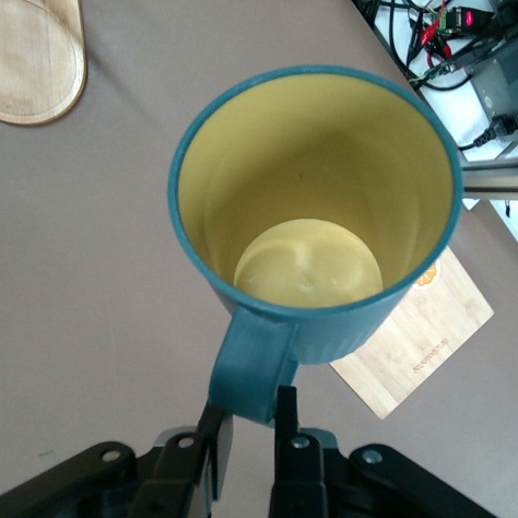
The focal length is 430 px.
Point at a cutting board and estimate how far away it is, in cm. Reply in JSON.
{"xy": [443, 310], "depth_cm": 62.5}
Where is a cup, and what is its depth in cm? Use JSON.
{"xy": [316, 188], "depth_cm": 18.9}
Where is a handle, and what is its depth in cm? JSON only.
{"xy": [256, 363], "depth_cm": 12.6}
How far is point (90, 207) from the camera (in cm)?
50.6
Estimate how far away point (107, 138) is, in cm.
49.7
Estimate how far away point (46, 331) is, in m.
0.518
